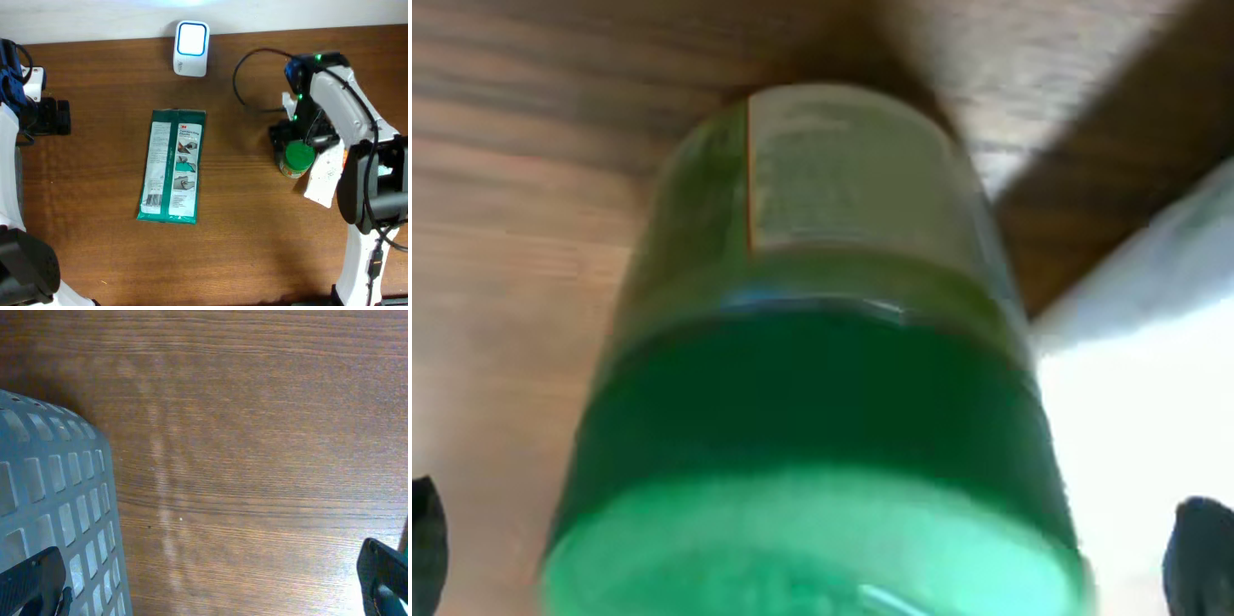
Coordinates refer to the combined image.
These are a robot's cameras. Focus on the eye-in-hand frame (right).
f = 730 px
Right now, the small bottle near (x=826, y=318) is 3 centimeters from the gripper tips.
